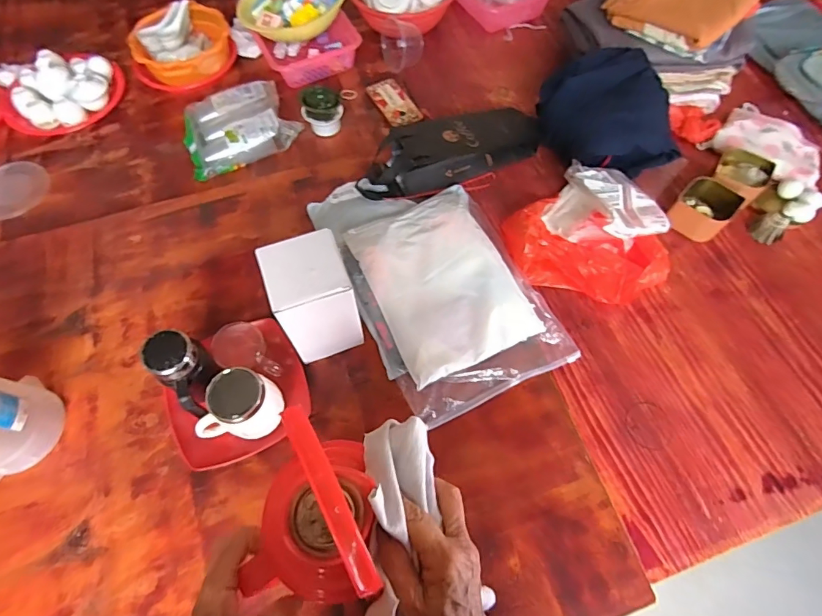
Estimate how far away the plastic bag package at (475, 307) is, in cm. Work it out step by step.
Endpoints: (412, 205), (502, 392)
Actual span ≈ 35.8 cm
Span in the image = sqrt((502 - 412)^2 + (392 - 205)^2) = 208 px
Focal length ≈ 450 px
Distance = focal length * actual span / span in the image = 450 * 35.8 / 208 = 77.5 cm
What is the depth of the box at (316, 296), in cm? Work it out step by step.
Endpoints: (293, 237), (329, 356)
Actual span ≈ 19.1 cm
Span in the image = sqrt((329 - 293)^2 + (356 - 237)^2) = 124 px
Distance = focal length * actual span / span in the image = 450 * 19.1 / 124 = 69.3 cm
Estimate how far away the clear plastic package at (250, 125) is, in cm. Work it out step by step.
Endpoints: (193, 169), (303, 125)
Actual span ≈ 25.2 cm
Span in the image = sqrt((303 - 193)^2 + (169 - 125)^2) = 118 px
Distance = focal length * actual span / span in the image = 450 * 25.2 / 118 = 96.1 cm
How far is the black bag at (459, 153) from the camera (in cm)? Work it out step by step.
Endpoints: (357, 182), (540, 134)
Actual span ≈ 37.9 cm
Span in the image = sqrt((540 - 357)^2 + (182 - 134)^2) = 189 px
Distance = focal length * actual span / span in the image = 450 * 37.9 / 189 = 90.2 cm
